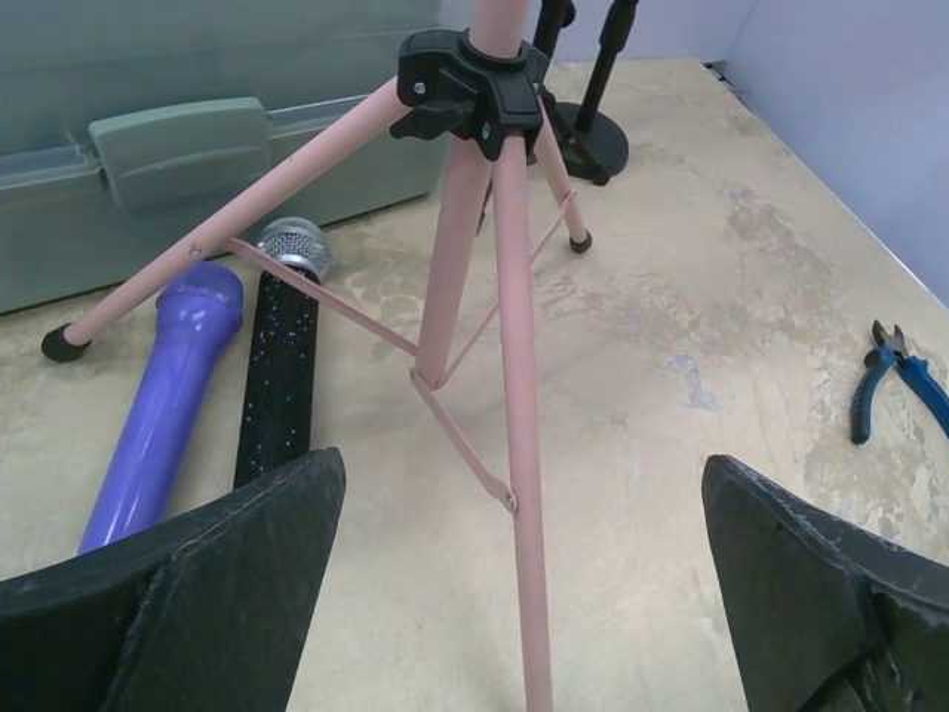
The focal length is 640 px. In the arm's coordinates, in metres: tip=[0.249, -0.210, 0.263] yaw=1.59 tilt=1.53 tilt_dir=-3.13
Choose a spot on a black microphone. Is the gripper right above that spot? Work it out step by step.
Black microphone: at (276, 414)
Going straight down, the gripper lands at: (417, 697)
Gap right in the picture ≈ -0.103 m
Gap up in the picture ≈ 0.135 m
Picture right, in the arm's axes = (cos(yaw), sin(yaw)) = (cos(1.59), sin(1.59)) = (-0.019, 1.000)
Picture up, in the arm's axes = (-sin(yaw), cos(yaw)) = (-1.000, -0.019)
Move = gap right × picture right + gap up × picture up = -0.103 × (-0.019, 1.000) + 0.135 × (-1.000, -0.019) = (-0.133, -0.106) m
New position = tip + move = (0.249, -0.210) + (-0.133, -0.106) = (0.116, -0.316) m
Length of the move = √((-0.133)² + (-0.106)²) = 0.170 m
Lined up (within 0.02 m)? 0.170 ≥ 0.02, so no
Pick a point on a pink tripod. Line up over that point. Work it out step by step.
Pink tripod: at (464, 85)
Going straight down, the gripper lands at: (417, 697)
Gap right in the picture ≈ -0.028 m (measured in the arm's xy plane; from this camera angle, the point appears right of the landing spot)
Gap up in the picture ≈ 0.147 m
Picture right, in the arm's axes = (cos(yaw), sin(yaw)) = (cos(1.59), sin(1.59)) = (-0.019, 1.000)
Picture up, in the arm's axes = (-sin(yaw), cos(yaw)) = (-1.000, -0.019)
Move = gap right × picture right + gap up × picture up = -0.028 × (-0.019, 1.000) + 0.147 × (-1.000, -0.019) = (-0.146, -0.031) m
New position = tip + move = (0.249, -0.210) + (-0.146, -0.031) = (0.103, -0.241) m
Length of the move = √((-0.146)² + (-0.031)²) = 0.149 m
Lined up already (within 0.02 m)? 0.149 ≥ 0.02, so no
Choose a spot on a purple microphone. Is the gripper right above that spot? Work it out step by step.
Purple microphone: at (202, 297)
Going straight down, the gripper lands at: (417, 697)
Gap right in the picture ≈ -0.164 m
Gap up in the picture ≈ 0.202 m
Picture right, in the arm's axes = (cos(yaw), sin(yaw)) = (cos(1.59), sin(1.59)) = (-0.019, 1.000)
Picture up, in the arm's axes = (-sin(yaw), cos(yaw)) = (-1.000, -0.019)
Move = gap right × picture right + gap up × picture up = -0.164 × (-0.019, 1.000) + 0.202 × (-1.000, -0.019) = (-0.199, -0.168) m
New position = tip + move = (0.249, -0.210) + (-0.199, -0.168) = (0.050, -0.378) m
Length of the move = √((-0.199)² + (-0.168)²) = 0.260 m
Lined up (within 0.02 m)? 0.260 ≥ 0.02, so no
